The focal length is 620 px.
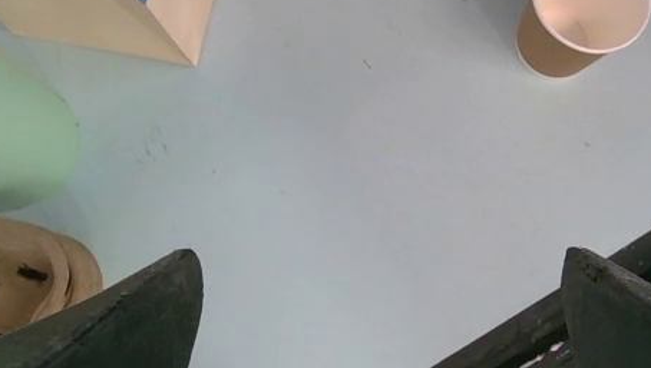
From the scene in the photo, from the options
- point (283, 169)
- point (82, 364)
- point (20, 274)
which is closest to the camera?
point (82, 364)

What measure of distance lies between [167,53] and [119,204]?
12.5cm

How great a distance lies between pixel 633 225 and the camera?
483mm

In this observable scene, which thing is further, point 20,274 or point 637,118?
point 637,118

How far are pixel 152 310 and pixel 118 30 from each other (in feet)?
1.398

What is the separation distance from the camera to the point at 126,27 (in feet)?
1.622

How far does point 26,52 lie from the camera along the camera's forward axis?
523 mm

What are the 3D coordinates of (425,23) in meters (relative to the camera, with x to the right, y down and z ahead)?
(0.086, -0.137, 0.521)

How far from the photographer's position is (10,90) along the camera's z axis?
1.343 ft

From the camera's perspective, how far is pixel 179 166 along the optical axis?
0.502 metres

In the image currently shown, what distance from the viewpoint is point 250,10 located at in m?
0.527

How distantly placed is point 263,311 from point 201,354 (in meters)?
0.055

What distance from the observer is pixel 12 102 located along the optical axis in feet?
1.340

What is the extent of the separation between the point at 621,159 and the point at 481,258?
0.148 metres

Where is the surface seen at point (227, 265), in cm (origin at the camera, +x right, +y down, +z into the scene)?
(-7.4, 6.3, 48.5)

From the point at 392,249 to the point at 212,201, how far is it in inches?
5.75

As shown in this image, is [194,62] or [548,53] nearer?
[548,53]

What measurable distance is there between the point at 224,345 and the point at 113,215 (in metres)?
0.133

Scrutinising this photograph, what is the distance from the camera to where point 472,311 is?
1.555 feet

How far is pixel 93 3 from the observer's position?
479mm

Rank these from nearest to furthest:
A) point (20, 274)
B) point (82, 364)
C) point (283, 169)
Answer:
point (82, 364), point (20, 274), point (283, 169)

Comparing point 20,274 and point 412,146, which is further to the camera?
point 412,146

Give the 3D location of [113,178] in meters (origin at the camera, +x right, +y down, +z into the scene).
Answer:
(-0.164, -0.004, 0.501)
